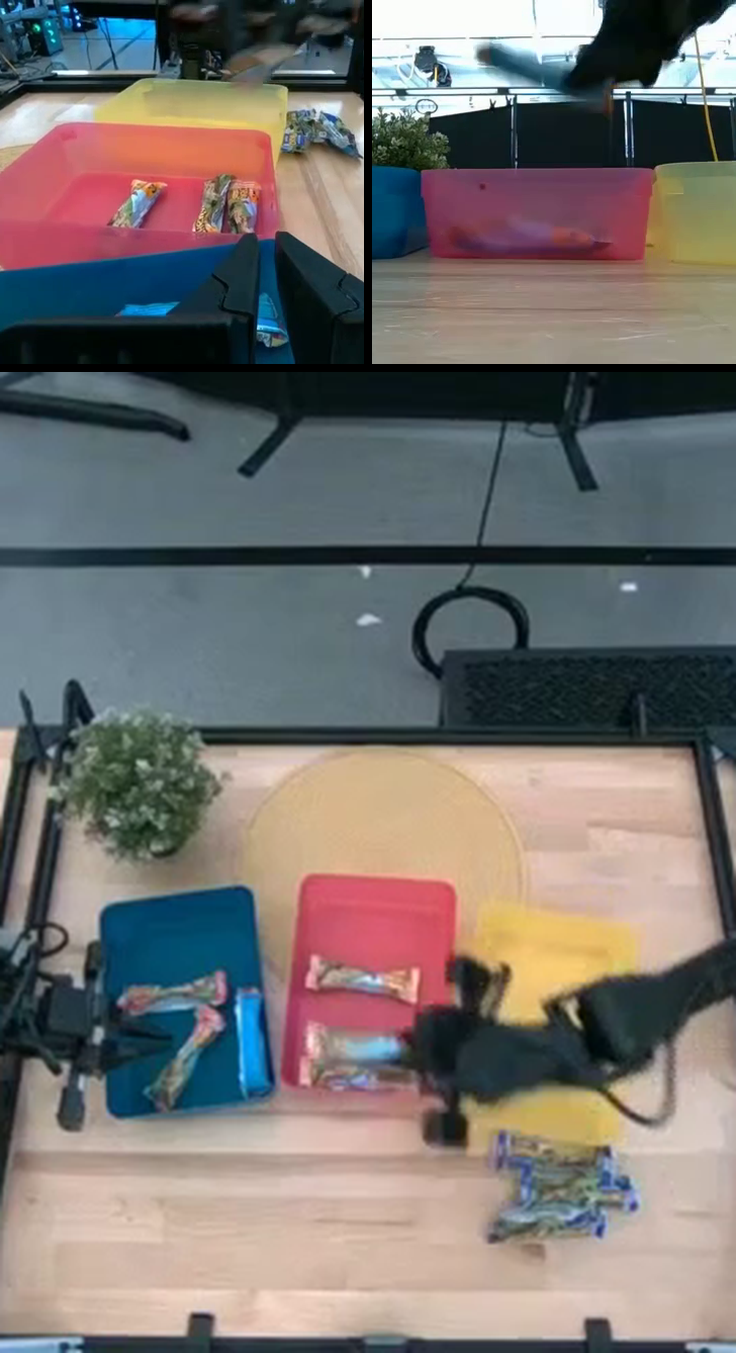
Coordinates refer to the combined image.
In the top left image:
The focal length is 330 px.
In the actual world, the red tray at [225, 202] is how far from pixel [59, 86]?

~55.5 centimetres

How long would a straight line from pixel [334, 232] to pixel [211, 109] be?

Somewhere around 28.1 centimetres.

Does the camera see pixel [211, 109] at a greater distance than pixel [56, 147]?

Yes

Give me the range from the camera to pixel [332, 337].

I'd estimate 5.7 centimetres.

Where along the depth axis is the red tray at [225, 202], counting from the camera?

34.5 centimetres.

Depth of pixel [59, 86] from the viewer?

Looks like 75.0 centimetres.

